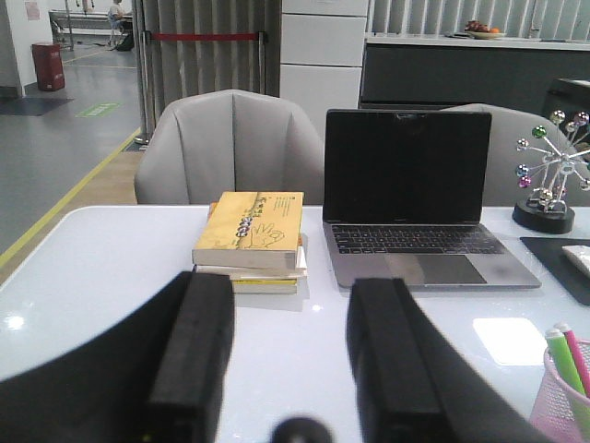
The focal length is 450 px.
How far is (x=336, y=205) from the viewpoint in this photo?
833mm

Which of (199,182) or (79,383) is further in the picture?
(199,182)

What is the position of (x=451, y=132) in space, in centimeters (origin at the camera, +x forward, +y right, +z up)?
(81.7, 28.0, 12.3)

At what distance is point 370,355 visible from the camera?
0.089 m

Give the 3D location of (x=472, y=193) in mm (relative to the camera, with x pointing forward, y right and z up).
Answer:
(846, 329, 14)

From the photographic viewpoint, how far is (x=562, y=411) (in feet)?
1.277

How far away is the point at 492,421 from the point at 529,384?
0.522m

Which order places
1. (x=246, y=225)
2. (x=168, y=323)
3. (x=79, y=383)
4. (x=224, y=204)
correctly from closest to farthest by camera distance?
(x=79, y=383), (x=168, y=323), (x=246, y=225), (x=224, y=204)

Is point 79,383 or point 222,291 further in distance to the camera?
point 222,291

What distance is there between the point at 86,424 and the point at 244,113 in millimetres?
1136

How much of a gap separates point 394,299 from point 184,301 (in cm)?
4.7

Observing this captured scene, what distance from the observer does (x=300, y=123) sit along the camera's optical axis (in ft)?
3.782

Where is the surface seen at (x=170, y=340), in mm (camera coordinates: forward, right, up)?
(89, -24, -27)

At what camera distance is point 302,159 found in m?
1.123

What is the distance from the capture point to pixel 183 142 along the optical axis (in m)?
1.117

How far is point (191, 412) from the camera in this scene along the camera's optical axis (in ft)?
0.246

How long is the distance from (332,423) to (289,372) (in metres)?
0.079

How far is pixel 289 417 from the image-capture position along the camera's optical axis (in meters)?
0.451

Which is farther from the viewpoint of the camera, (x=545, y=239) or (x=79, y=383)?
(x=545, y=239)

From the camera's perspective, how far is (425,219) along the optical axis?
851 mm

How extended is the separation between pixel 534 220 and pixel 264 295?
1.805 ft

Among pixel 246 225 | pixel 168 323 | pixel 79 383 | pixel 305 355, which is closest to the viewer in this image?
pixel 79 383
